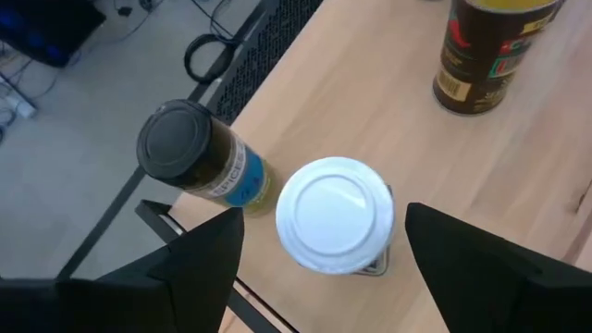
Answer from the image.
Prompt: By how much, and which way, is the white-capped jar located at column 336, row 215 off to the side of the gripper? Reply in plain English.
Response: Best guess: 0.4 centimeters to the right.

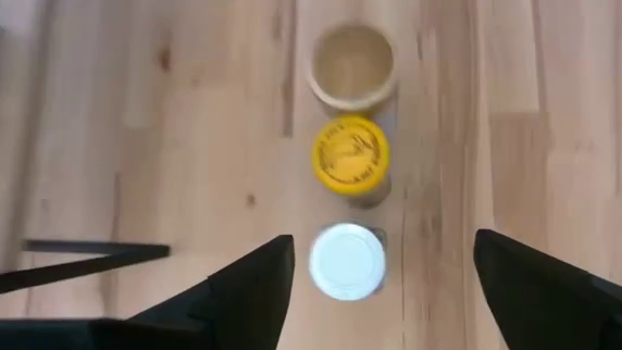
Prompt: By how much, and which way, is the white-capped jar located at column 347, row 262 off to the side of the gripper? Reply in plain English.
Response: Best guess: 1.3 centimeters to the left.

